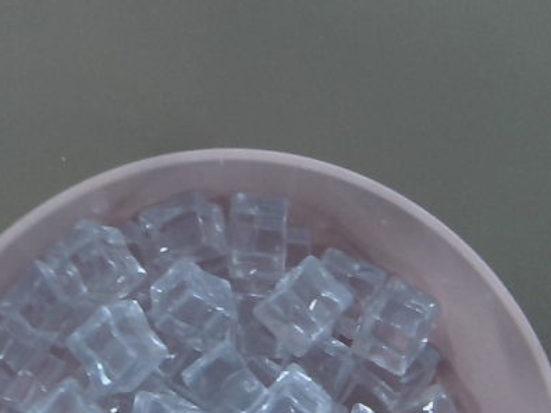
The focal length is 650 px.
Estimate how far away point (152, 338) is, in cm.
21.7
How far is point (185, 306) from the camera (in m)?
0.221
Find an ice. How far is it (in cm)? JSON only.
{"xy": [302, 310], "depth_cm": 22.3}
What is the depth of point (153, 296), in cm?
21.9
